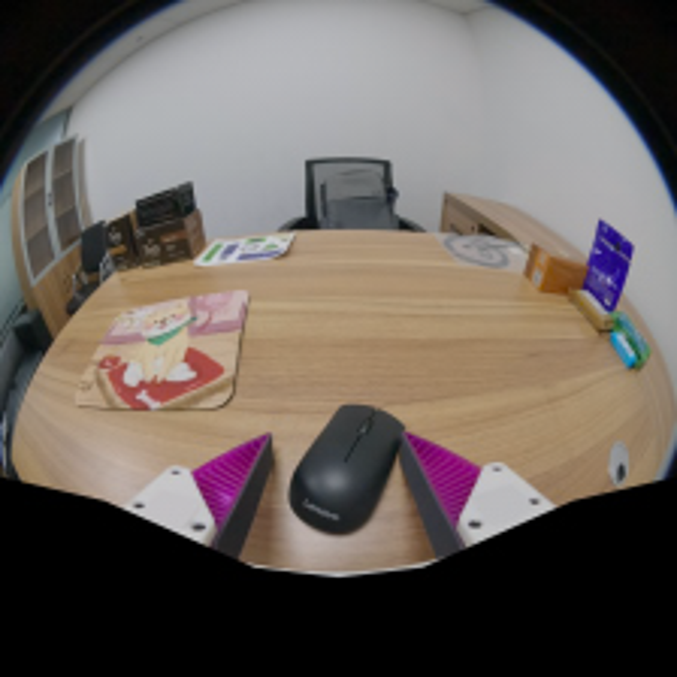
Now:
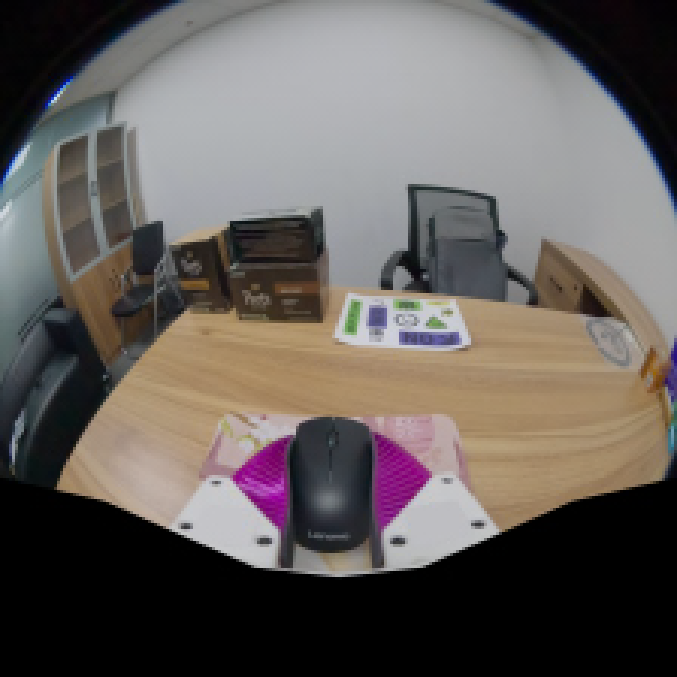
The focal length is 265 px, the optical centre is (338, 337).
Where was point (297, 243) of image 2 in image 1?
[172, 206]
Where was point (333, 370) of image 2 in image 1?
[187, 280]
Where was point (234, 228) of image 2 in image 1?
[138, 205]
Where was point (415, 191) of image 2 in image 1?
[312, 165]
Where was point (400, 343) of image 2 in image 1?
[237, 260]
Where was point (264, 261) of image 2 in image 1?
[155, 222]
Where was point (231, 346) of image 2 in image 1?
[135, 282]
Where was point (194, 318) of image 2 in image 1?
[118, 275]
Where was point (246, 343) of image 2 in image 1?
[143, 278]
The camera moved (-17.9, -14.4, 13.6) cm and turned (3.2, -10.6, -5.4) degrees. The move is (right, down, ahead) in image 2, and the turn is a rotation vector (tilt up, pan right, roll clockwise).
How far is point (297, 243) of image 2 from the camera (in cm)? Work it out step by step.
In image 1: (172, 206)
Lens distortion: too large to triangulate
Estimated depth ≈ 35.0 cm
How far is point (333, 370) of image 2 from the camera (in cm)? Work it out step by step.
In image 1: (187, 280)
Lens distortion: too large to triangulate
Estimated depth ≈ 33.4 cm
